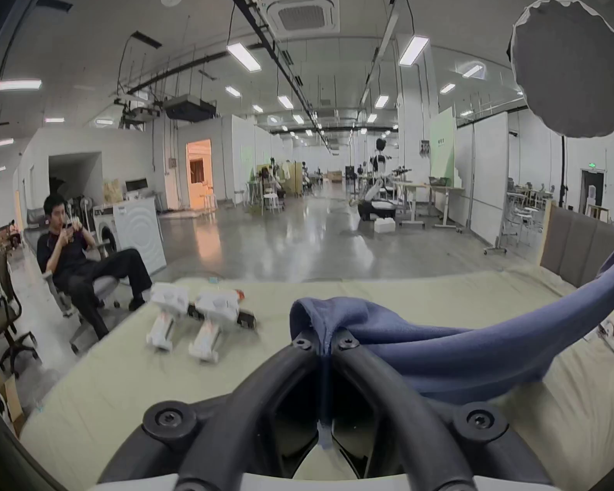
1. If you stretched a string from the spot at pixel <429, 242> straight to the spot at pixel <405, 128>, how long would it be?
3.62 meters
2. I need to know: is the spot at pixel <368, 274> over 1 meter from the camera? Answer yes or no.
Yes
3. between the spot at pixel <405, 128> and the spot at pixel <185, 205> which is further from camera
The spot at pixel <185, 205>
